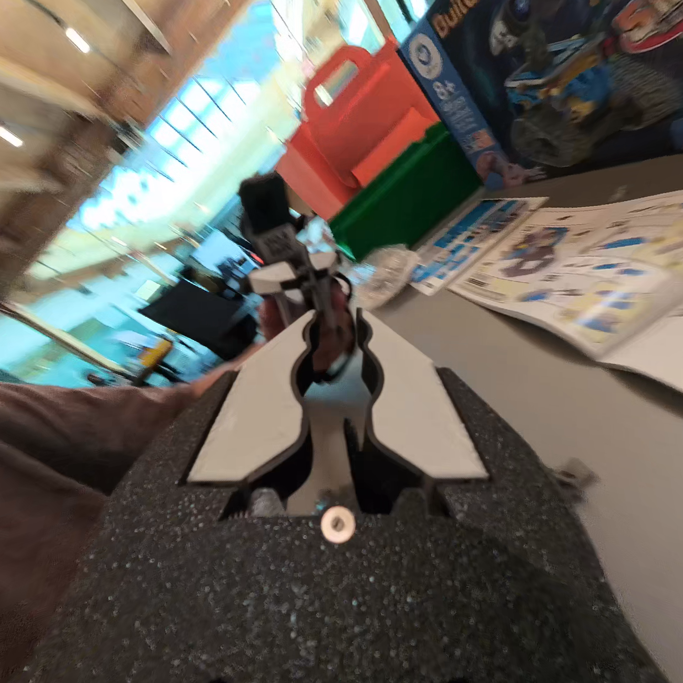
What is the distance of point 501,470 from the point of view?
0.211ft

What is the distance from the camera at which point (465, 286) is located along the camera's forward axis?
311mm

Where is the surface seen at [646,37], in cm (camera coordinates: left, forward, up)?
(-21.3, 20.0, 21.3)

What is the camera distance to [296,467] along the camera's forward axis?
7.2cm

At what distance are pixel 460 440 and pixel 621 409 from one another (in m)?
0.14

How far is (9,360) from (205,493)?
6599 millimetres

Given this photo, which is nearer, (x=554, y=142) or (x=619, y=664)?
(x=619, y=664)

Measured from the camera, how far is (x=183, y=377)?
13.258ft

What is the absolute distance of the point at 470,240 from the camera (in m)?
0.38

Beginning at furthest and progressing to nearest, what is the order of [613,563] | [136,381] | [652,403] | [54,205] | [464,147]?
1. [54,205]
2. [136,381]
3. [464,147]
4. [652,403]
5. [613,563]

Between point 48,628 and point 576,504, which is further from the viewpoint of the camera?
point 48,628

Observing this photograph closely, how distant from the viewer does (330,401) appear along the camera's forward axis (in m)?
0.34

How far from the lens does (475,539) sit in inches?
1.94

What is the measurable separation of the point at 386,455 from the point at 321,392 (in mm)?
304

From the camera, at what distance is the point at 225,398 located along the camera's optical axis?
0.08 meters

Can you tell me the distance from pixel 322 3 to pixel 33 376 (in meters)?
7.32

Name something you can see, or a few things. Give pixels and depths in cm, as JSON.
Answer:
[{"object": "toy box", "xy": [554, 92], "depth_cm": 26.7}]

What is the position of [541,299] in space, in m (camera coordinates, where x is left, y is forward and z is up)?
(-0.149, 0.214, 0.031)
